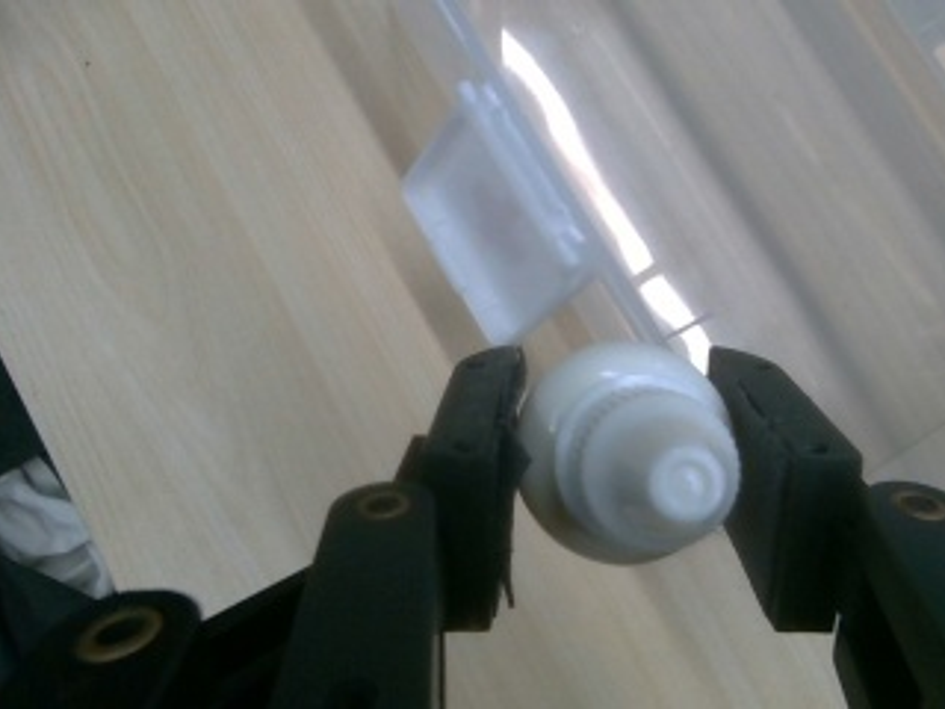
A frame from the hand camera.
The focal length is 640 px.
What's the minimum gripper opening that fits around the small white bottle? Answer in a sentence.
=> To fit around the small white bottle, the fingers should spread 2.7 centimeters.
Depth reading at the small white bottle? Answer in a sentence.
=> From where the picture was taken, the small white bottle is about 7.4 centimeters away.
